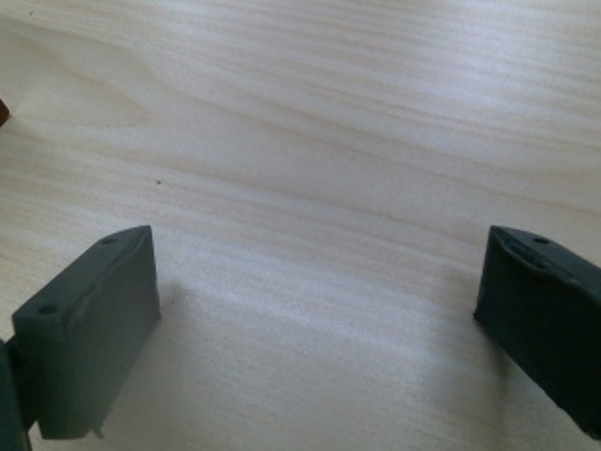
Please verify whether the lens is less than 8 inches from the surface at 423,228. Reply YES or NO.
Answer: YES.
Please verify whether the lens is less than 10 inches from the surface at 145,200. Reply YES or NO.
Answer: YES.
Please verify whether the lens is less than 3 inches from the surface at 592,40. Reply YES or NO.
Answer: NO.
Please verify whether the lens is less than 11 inches from the surface at 228,149. Reply YES or NO.
Answer: YES.
